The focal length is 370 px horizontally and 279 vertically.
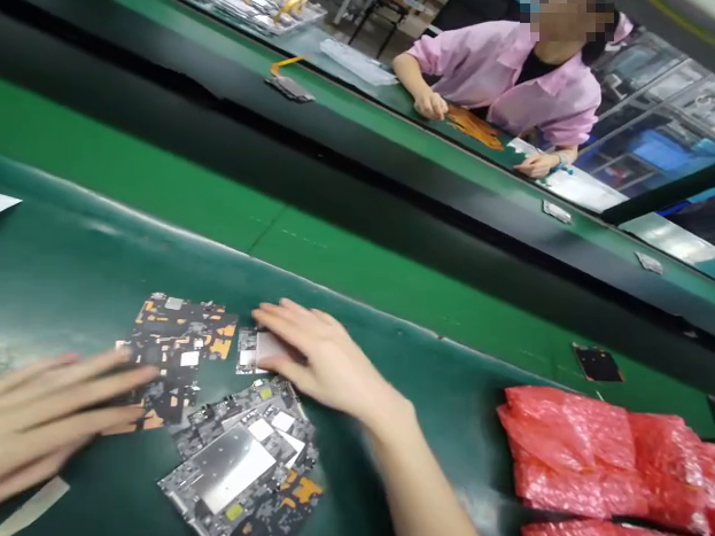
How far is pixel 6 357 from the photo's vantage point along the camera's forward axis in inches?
11.78

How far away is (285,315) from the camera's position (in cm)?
37.2

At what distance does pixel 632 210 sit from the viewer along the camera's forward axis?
3.320ft

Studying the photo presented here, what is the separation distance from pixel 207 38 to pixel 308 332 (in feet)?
2.603

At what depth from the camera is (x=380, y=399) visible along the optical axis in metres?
0.337

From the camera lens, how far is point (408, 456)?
0.331 m

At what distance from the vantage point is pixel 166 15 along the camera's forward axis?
24.73 inches

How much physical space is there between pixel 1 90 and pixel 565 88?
47.10 inches

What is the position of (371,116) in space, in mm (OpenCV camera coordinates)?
(30, -444, 754)

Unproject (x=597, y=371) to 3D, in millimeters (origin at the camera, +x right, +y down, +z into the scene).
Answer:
(392, 219, 655)

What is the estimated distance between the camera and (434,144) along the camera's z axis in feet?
2.677

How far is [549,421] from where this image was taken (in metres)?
0.466

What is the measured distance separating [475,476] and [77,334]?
1.508ft

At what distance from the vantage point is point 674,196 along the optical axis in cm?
97.5

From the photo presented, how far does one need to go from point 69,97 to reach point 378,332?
0.568 m

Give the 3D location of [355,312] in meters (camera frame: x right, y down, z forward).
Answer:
(-0.004, 0.071, 0.467)
